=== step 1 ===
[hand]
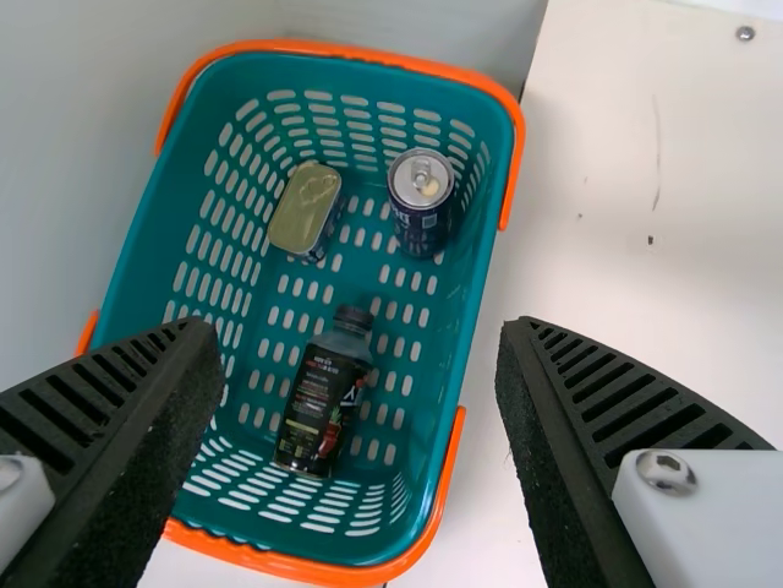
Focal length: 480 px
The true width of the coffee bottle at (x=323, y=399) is 6.2 centimetres.
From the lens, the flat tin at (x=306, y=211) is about 50.3 centimetres away.
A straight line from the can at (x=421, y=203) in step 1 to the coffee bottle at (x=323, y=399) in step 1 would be 19.9 centimetres long.
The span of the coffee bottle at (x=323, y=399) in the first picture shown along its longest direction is 16.0 centimetres.
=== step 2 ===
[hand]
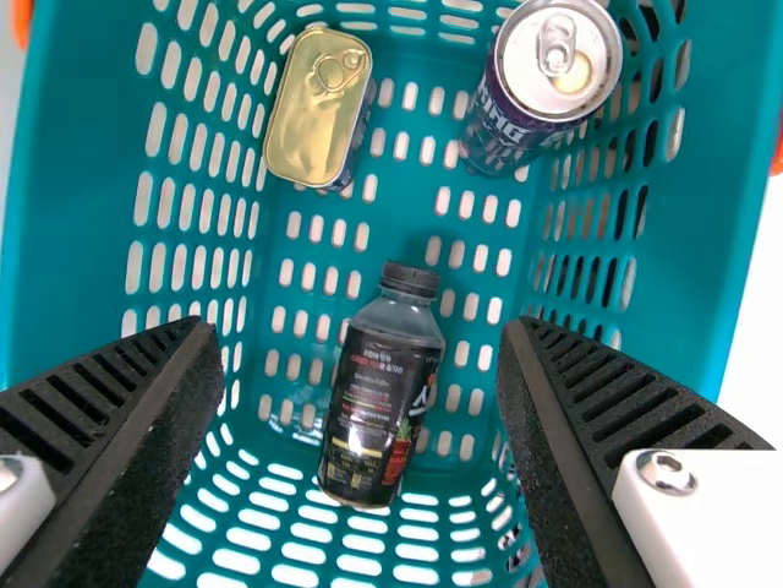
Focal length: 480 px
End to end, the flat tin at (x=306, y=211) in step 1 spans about 10.1 centimetres.
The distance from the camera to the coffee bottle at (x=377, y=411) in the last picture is 30.3 centimetres.
